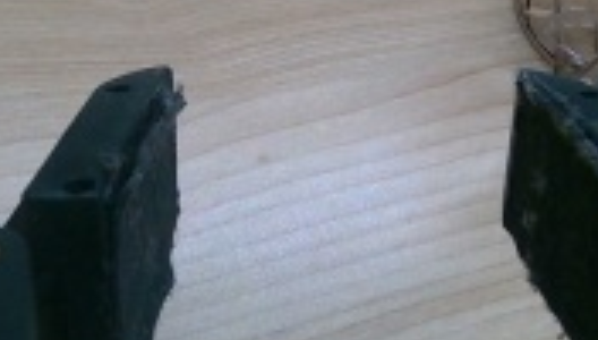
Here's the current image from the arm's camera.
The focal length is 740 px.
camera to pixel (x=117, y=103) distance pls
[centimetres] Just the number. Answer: 8.9
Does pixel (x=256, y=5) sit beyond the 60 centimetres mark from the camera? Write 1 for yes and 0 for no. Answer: 0
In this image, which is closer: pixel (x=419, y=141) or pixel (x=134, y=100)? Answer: pixel (x=134, y=100)
